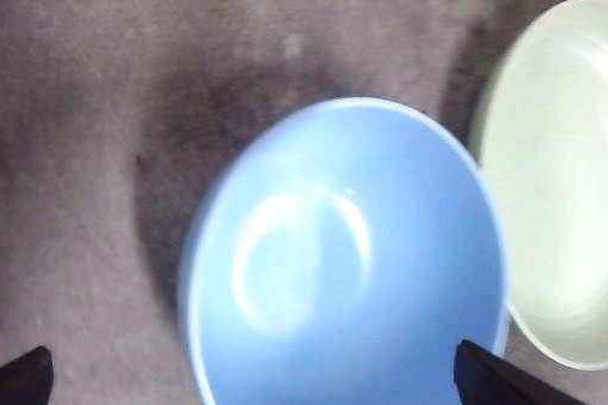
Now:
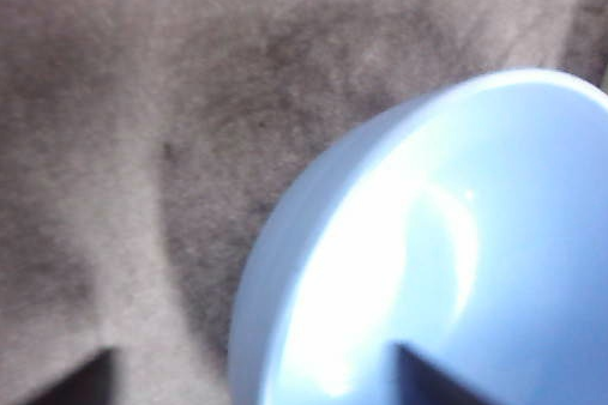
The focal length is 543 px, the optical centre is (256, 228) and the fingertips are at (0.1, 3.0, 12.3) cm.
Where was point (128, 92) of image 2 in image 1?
[111, 121]
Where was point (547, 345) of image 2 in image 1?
[426, 309]
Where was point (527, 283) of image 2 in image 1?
[409, 263]
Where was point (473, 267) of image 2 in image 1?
[371, 255]
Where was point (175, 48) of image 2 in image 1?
[144, 93]
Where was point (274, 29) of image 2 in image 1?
[213, 82]
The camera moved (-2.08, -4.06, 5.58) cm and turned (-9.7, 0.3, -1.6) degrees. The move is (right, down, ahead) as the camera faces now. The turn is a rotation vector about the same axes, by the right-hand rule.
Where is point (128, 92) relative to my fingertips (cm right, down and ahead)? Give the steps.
In image 1: (111, 121)
Lens distortion: small
Corrected for the turn = (111, 121) rotated by (9.7, -0.3, 1.6) degrees = (105, 17)
Disparity in y = 17 - 92 = -75 px
Pixels from centre = 17 - 228 = -211 px
Depth = (focal length * move down - pixels from centre * move ahead) / disparity = (543 * (-4.06) - (-211) * 5.58) / (-75) = (-2204.58 - (-1177.38)) / (-75) = -1027.2 / (-75) = 13.7 cm
Right of the camera = (x - centre x) * depth / focal length = (128 - 256) * 13.7 / 543 = -3.2 cm
Down from the camera = (y - centre y) * depth / focal length = (92 - 228) * 13.7 / 543 = -3.4 cm
Offset = (right, down, depth) - fingertips = (-3.2, -3.4, 13.7) - (0.1, 3.0, 12.3) = (-3.3, -6.4, 1.4) cm
Would closing now pinch that exact spot? no
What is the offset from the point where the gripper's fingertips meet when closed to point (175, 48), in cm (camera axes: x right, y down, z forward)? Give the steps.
In image 1: (144, 93)
Lens distortion: small
Corrected for the turn = (144, 93) rotated by (9.7, -0.3, 1.6) degrees = (140, -14)
Disparity in y = -14 - 48 = -62 px
Pixels from centre = -14 - 228 = -242 px
Depth = (focal length * move down - pixels from centre * move ahead) / disparity = (543 * (-4.06) - (-242) * 5.58) / (-62) = (-2204.58 - (-1350.36)) / (-62) = -854.22 / (-62) = 13.8 cm
Right of the camera = (x - centre x) * depth / focal length = (175 - 256) * 13.8 / 543 = -2.1 cm
Down from the camera = (y - centre y) * depth / focal length = (48 - 228) * 13.8 / 543 = -4.6 cm
Offset = (right, down, depth) - fingertips = (-2.1, -4.6, 13.8) - (0.1, 3.0, 12.3) = (-2.2, -7.6, 1.5) cm
Would closing now pinch that exact spot? no
